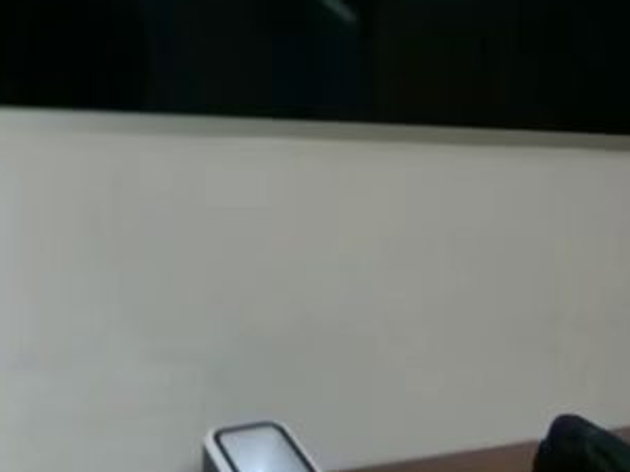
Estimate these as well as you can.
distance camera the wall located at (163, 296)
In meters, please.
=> About 0.643 m.
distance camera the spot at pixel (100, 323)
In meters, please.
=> About 0.616 m.
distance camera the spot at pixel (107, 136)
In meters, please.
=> About 0.606 m.
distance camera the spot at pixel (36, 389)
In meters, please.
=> About 0.593 m.
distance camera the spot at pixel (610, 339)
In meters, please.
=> About 0.930 m.
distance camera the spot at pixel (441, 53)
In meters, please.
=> About 0.885 m.
